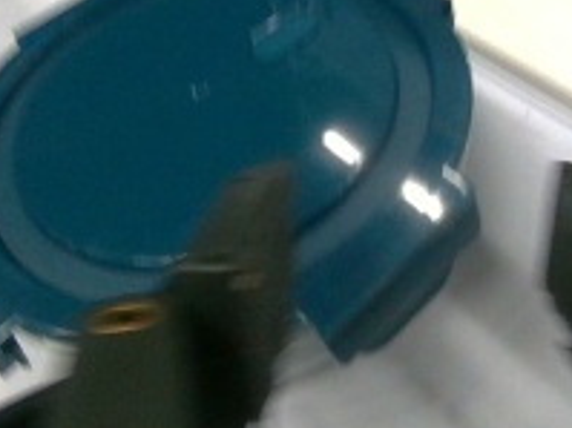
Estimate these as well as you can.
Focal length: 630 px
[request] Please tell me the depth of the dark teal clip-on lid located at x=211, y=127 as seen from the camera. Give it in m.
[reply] 0.178 m
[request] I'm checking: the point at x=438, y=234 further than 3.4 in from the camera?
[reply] yep
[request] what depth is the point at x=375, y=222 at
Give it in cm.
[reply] 14.5 cm
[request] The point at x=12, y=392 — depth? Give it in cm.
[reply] 21.4 cm
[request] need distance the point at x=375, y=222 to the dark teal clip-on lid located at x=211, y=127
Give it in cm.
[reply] 5.9 cm
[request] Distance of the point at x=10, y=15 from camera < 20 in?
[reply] yep
